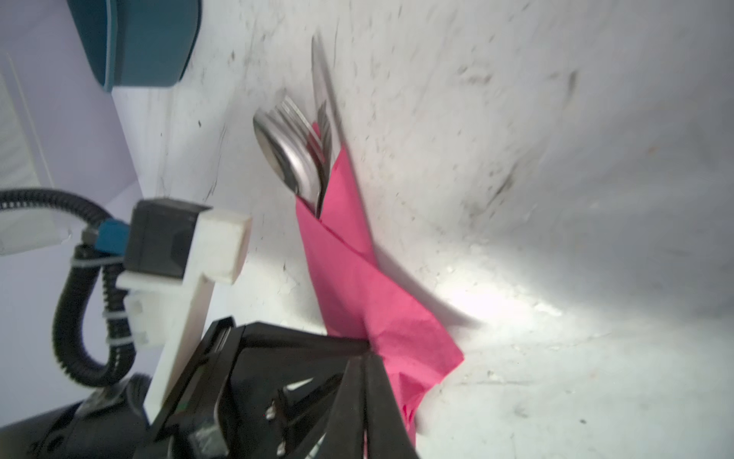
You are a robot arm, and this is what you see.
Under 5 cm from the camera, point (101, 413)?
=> Nope.
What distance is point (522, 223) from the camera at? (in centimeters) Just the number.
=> 10.9
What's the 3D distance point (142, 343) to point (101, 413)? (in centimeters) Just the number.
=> 3.8
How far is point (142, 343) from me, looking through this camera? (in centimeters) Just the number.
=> 12.4
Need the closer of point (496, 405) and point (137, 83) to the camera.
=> point (496, 405)
